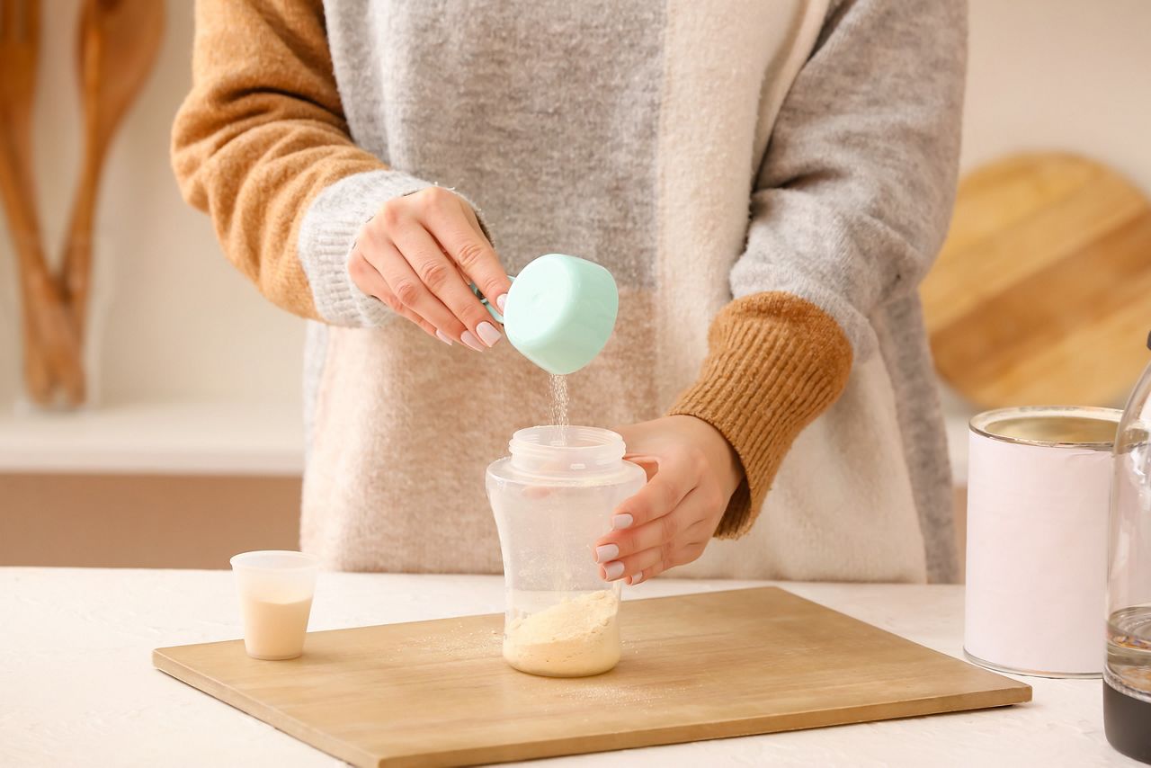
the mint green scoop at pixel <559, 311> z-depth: 110.3 cm
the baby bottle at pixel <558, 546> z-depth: 116.8 cm
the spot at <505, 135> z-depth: 140.0 cm
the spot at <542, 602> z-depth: 116.5 cm
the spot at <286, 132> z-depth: 137.3 cm
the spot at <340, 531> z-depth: 140.6 cm
